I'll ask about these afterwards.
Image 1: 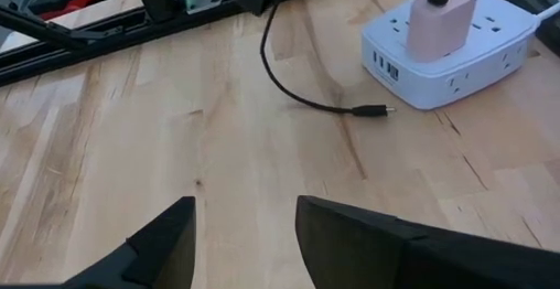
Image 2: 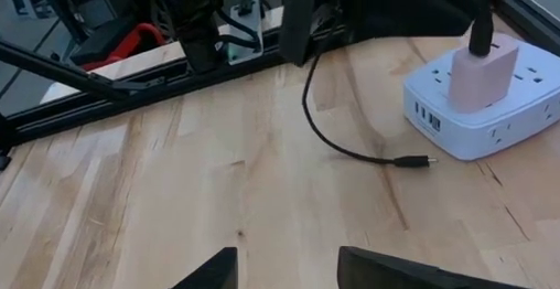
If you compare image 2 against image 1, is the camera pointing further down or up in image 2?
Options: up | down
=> up
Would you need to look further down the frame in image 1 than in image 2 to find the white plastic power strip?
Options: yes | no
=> no
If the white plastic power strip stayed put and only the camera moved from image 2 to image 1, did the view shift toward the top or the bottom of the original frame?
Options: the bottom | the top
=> the bottom
